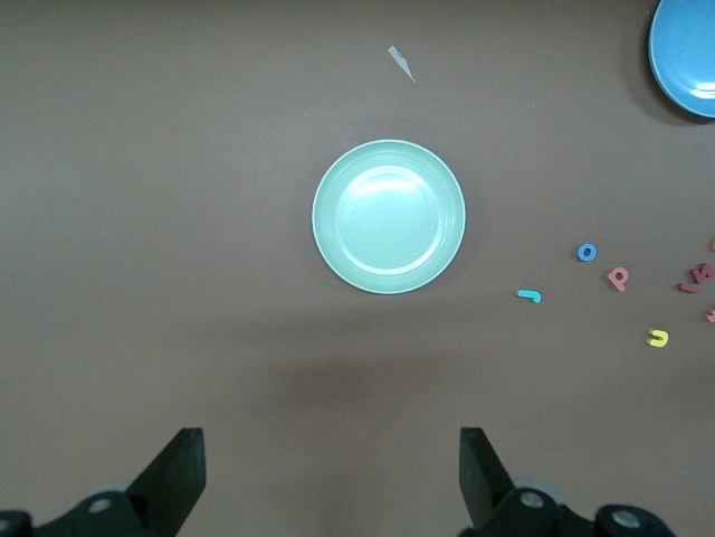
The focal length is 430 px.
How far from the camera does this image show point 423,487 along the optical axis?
62.9 centimetres

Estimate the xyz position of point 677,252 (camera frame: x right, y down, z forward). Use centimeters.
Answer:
(43.9, -2.9, 59.5)

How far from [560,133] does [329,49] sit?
0.323 m

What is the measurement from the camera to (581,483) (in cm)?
63.4

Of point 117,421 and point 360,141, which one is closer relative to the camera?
point 360,141

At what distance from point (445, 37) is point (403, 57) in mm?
59

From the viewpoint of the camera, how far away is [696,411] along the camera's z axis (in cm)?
62.4

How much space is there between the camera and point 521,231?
58.8cm

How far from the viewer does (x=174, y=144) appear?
56.3 centimetres

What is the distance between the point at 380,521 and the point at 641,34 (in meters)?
0.760

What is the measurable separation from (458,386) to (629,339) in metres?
0.252

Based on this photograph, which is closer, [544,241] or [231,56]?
[231,56]

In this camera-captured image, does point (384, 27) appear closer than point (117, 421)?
Yes

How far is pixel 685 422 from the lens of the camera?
62.6 centimetres

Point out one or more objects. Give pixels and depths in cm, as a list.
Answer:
- green plate [387, 216]: 57.6 cm

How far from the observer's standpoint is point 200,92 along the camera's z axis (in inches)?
21.88

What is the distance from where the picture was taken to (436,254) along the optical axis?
0.578m

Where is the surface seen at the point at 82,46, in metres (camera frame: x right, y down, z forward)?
(-0.355, -0.288, 0.546)
